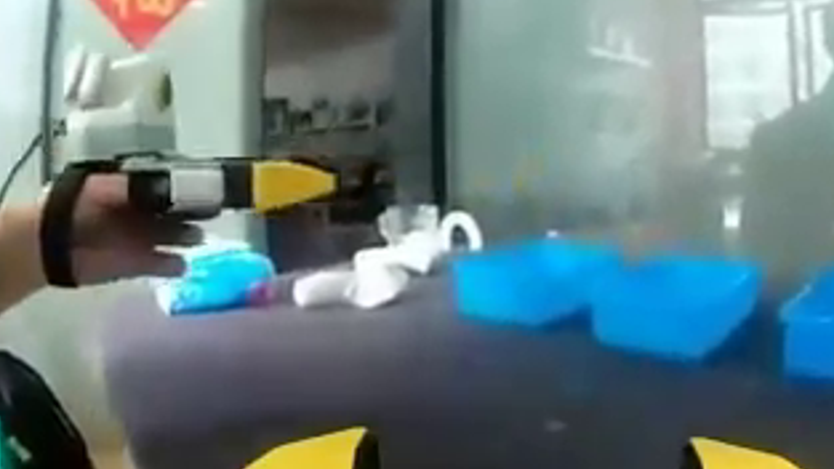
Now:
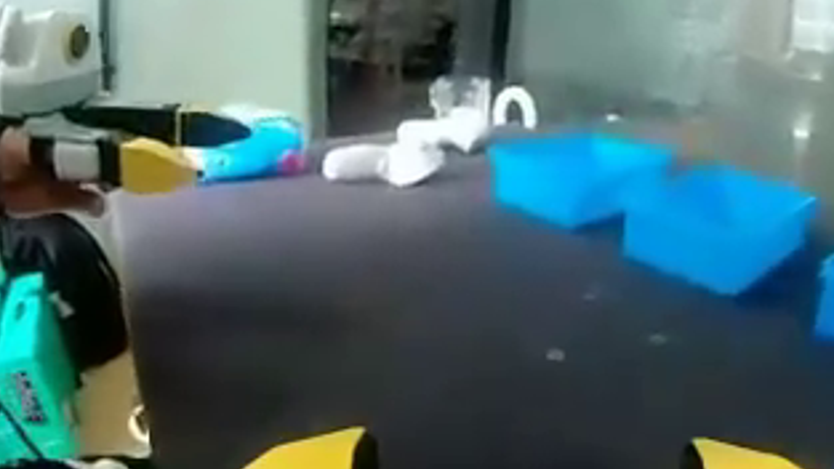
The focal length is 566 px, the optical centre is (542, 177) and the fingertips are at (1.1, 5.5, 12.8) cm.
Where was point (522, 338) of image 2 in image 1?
[512, 422]
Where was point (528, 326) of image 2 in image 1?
[515, 412]
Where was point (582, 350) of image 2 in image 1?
[574, 423]
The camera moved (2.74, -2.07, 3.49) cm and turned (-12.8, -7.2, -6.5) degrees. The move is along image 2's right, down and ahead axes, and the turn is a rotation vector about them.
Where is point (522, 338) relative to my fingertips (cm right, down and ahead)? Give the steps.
Match in image 1: (512, 422)
Lens distortion: too large to triangulate
Estimated depth: about 33.6 cm
Right of the camera: about -1.3 cm
Down from the camera: about 9.8 cm
Offset = (right, down, depth) - fingertips = (-1.3, 9.8, 33.6) - (1.1, 5.5, 12.8) = (-2.4, 4.3, 20.8) cm
Would the fingertips close on that exact spot? no
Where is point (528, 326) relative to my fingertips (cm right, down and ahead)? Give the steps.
Match in image 1: (515, 412)
Lens distortion: too large to triangulate
Estimated depth: about 34.9 cm
Right of the camera: about -0.9 cm
Down from the camera: about 9.4 cm
Offset = (right, down, depth) - fingertips = (-0.9, 9.4, 34.9) - (1.1, 5.5, 12.8) = (-2.0, 3.9, 22.1) cm
Would the fingertips close on that exact spot? no
